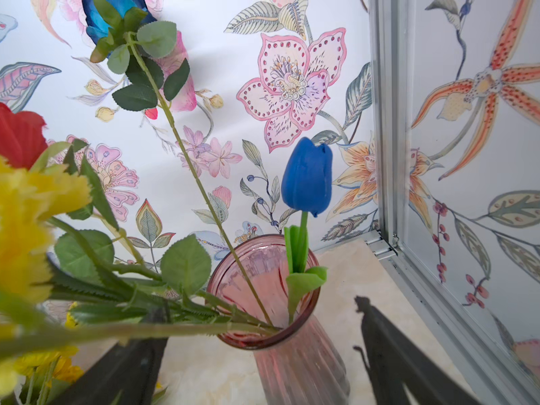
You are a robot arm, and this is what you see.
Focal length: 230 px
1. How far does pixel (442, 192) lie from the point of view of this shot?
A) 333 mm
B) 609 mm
A
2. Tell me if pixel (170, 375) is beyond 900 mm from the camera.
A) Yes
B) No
B
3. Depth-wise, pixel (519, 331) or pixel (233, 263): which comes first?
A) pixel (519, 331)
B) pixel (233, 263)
B
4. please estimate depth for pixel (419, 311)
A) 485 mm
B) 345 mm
B
